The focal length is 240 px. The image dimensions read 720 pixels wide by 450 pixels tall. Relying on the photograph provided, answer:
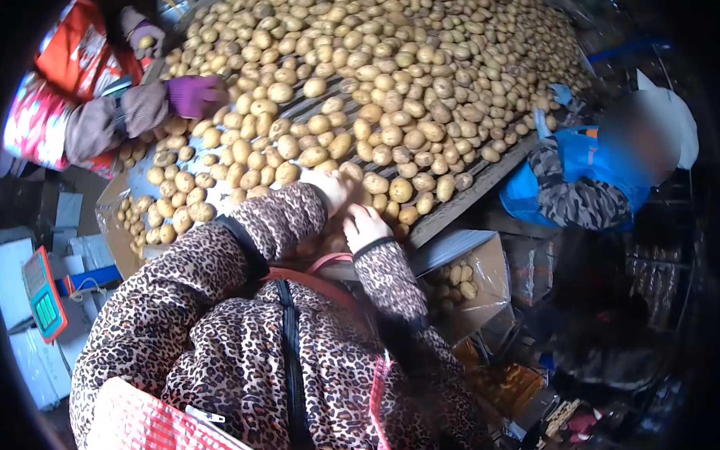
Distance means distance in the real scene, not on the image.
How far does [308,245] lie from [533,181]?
685 millimetres

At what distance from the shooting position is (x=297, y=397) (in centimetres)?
14.2

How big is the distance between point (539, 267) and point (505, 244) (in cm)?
24.2

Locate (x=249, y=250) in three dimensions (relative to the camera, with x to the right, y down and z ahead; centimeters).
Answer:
(-14.0, 3.2, 28.1)

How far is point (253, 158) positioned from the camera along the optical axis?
0.443 metres

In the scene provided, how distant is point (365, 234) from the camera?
406 mm

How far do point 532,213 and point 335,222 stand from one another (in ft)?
2.246

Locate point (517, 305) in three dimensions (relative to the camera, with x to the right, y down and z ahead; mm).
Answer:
(779, 391, 956)

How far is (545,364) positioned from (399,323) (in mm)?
1049

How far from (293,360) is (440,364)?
0.758 ft

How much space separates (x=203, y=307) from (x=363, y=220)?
0.930ft

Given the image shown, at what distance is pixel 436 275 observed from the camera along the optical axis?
2.205ft

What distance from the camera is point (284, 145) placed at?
46.0 centimetres

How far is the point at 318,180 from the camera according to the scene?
398 millimetres

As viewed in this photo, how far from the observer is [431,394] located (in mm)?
226

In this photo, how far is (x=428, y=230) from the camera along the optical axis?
1.676ft

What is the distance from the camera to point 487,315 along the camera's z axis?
0.604 metres

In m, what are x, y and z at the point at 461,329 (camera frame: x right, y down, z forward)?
(0.286, 0.291, 0.587)
